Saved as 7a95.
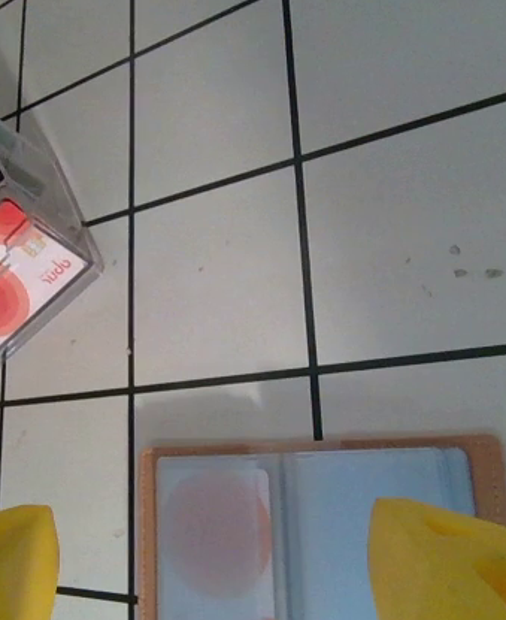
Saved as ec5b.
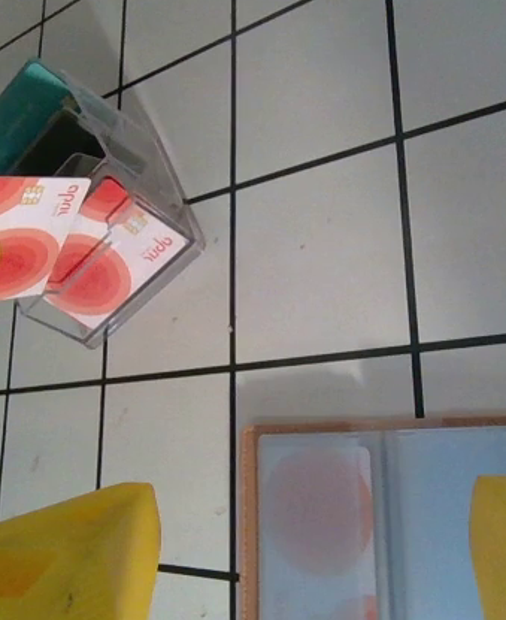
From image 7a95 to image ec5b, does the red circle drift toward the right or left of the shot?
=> Right.
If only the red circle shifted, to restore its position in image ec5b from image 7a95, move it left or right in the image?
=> Right.
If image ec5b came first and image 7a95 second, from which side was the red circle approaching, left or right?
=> Right.
